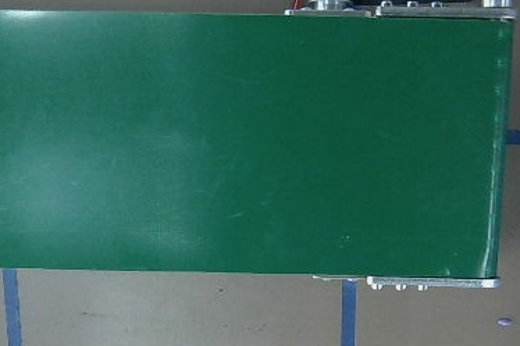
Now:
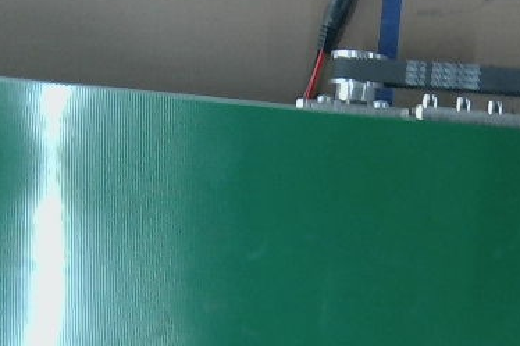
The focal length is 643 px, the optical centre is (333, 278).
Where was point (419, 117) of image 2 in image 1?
[378, 14]
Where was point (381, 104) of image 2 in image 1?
[349, 10]
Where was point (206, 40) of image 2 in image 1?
out of view
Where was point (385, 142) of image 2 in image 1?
[355, 36]
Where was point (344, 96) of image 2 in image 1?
[320, 8]
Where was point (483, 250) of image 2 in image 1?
[436, 116]
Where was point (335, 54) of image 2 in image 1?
out of view
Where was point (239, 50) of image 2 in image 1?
out of view
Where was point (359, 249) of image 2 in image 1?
[341, 122]
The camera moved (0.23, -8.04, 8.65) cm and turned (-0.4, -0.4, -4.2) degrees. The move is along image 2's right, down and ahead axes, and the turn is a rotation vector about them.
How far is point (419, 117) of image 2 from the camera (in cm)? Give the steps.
Same point in image 1: (378, 14)
Lens distortion: small
Corrected for the turn = (378, 14) rotated by (0.4, 0.4, 4.2) degrees = (402, 13)
Disparity in y = 13 - 117 = -104 px
Pixels from centre = 13 - 278 = -265 px
Depth = (focal length × move down - pixels from centre × move ahead) / disparity = (643 × (-8.04) - (-265) × 8.65) / (-104) = (-5169.72 - (-2292.25)) / (-104) = -2877.47 / (-104) = 27.7 cm
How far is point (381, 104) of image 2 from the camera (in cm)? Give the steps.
Same point in image 1: (349, 10)
Lens distortion: small
Corrected for the turn = (349, 10) rotated by (0.4, 0.4, 4.2) degrees = (373, 7)
Disparity in y = 7 - 104 = -97 px
Pixels from centre = 7 - 278 = -271 px
Depth = (focal length × move down - pixels from centre × move ahead) / disparity = (643 × (-8.04) - (-271) × 8.65) / (-97) = (-5169.72 - (-2344.15)) / (-97) = -2825.57 / (-97) = 29.1 cm
